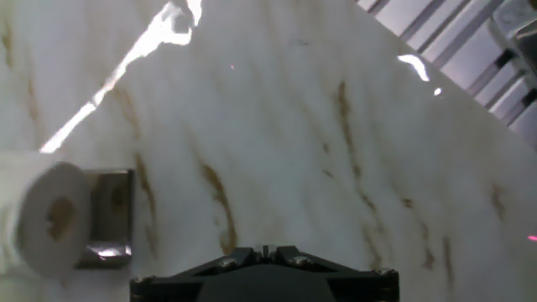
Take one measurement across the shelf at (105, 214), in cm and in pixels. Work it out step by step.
Actual size: about 9.8 cm
Edges: (103, 268), (107, 170)
Size in the image = sqrt((107 - 103)^2 + (268 - 170)^2) = 98 px
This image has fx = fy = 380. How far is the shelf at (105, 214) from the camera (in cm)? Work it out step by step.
Distance from the camera = focal length * actual size / size in the image = 380 * 9.8 / 98 = 38.0 cm
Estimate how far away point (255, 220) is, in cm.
36.3
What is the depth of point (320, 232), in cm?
35.3
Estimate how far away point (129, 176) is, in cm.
38.3
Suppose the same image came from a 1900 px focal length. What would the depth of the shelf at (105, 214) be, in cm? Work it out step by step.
Distance from the camera = focal length * actual size / size in the image = 1900 * 9.8 / 98 = 190.0 cm
